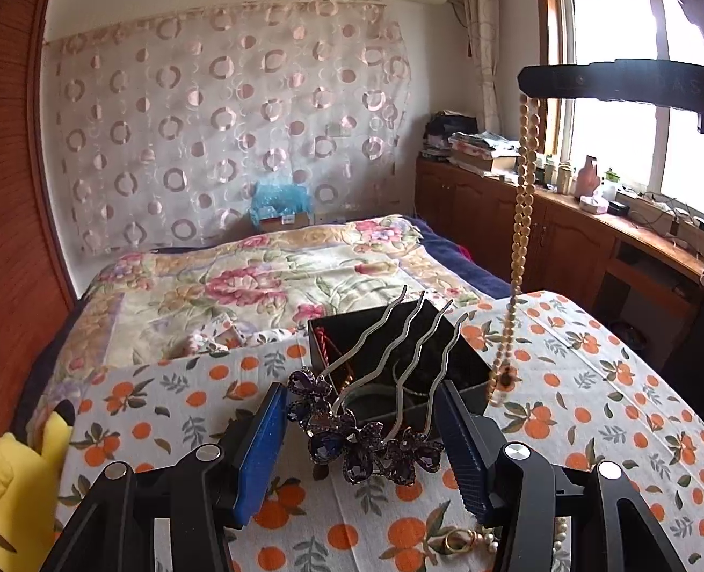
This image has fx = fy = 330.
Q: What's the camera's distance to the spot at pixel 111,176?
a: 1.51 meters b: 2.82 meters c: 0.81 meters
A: a
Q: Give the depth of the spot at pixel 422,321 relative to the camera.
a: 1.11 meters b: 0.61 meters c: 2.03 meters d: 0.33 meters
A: d
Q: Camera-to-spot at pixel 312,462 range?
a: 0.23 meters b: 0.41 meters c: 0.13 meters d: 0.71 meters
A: a
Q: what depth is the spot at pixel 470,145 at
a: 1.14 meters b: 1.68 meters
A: b
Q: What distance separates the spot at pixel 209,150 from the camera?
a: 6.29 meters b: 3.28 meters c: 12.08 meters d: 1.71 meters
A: d
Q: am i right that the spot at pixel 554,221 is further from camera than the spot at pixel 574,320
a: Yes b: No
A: a
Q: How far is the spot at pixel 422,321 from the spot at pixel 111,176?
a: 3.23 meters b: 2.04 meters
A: b
